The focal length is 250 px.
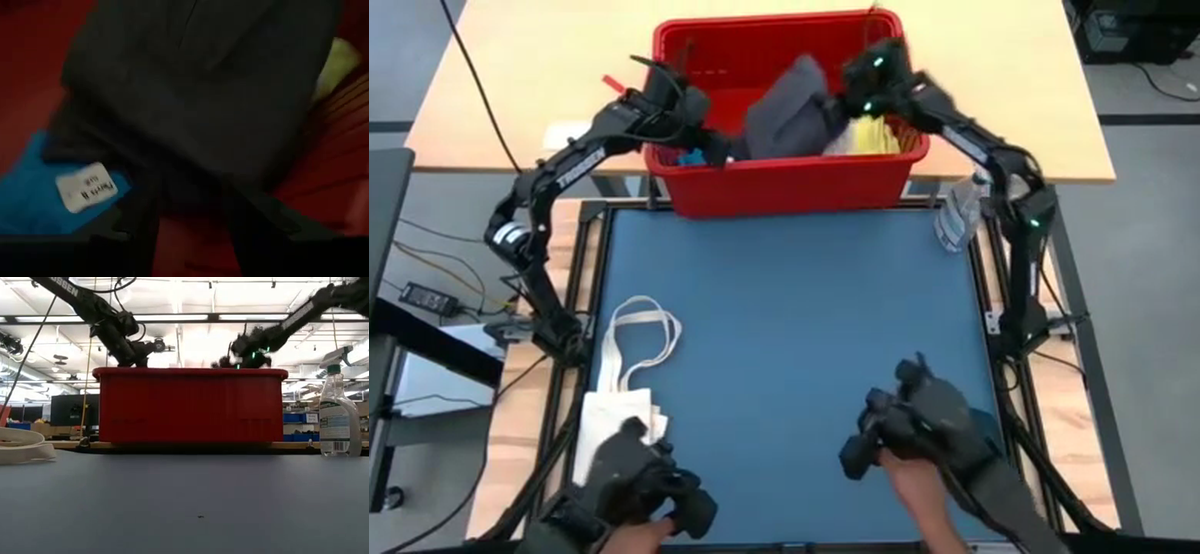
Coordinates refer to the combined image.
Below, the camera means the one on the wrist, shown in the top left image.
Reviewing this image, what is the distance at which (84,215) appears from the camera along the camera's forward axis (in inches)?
7.85

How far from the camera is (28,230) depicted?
0.637 feet

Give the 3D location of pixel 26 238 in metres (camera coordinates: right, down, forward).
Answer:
(-0.023, 0.014, 0.034)

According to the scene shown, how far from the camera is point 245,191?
0.085m

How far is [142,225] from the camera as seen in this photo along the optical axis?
0.065 meters

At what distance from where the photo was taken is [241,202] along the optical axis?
84mm

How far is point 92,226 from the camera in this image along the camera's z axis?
0.060 m

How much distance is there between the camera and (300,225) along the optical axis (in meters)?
0.063

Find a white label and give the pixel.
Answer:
[85,188]

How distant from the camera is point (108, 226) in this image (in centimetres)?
5.9
